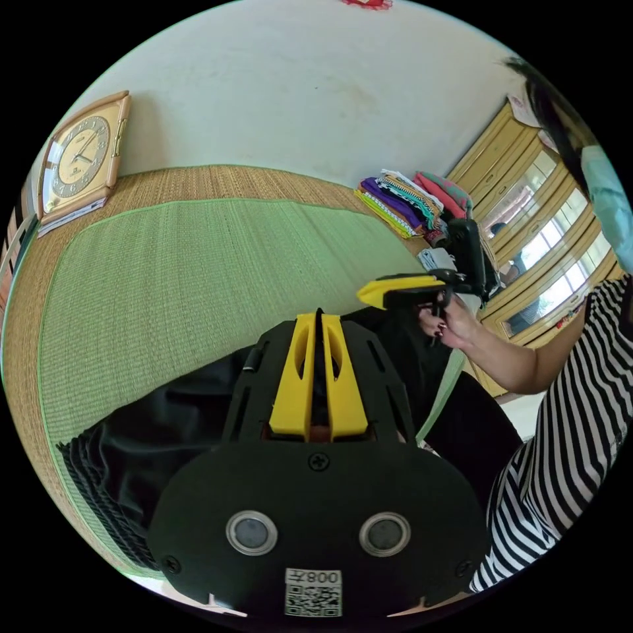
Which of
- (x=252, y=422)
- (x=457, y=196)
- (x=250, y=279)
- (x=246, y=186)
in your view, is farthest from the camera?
(x=457, y=196)

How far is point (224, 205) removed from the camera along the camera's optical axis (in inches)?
17.69

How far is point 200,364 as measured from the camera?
0.841 ft

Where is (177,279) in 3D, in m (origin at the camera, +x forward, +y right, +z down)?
(0.299, -0.280, -0.085)

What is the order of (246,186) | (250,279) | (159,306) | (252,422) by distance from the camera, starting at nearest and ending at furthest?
(252,422)
(159,306)
(250,279)
(246,186)

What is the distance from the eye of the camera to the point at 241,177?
1.871ft

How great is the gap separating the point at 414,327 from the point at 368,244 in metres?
0.385

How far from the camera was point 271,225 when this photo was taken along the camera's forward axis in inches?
19.11

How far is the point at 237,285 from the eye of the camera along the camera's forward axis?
13.87 inches

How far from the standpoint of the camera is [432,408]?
36.2 cm

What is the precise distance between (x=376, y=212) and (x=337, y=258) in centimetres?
67.6

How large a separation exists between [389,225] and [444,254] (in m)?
0.372

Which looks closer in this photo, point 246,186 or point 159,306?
point 159,306

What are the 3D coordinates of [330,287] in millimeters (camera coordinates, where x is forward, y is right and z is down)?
(461, 26, -89)

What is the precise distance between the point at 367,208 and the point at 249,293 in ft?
3.082

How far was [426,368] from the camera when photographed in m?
0.414

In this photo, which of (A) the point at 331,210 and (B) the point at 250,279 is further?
(A) the point at 331,210

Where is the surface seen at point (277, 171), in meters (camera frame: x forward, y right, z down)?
(0.710, -0.204, -0.731)

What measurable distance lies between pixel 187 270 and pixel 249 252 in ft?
0.489

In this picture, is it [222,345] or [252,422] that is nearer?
[252,422]

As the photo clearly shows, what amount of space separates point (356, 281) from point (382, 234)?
0.454 m

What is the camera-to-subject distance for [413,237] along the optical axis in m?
1.032

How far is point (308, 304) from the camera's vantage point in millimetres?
405
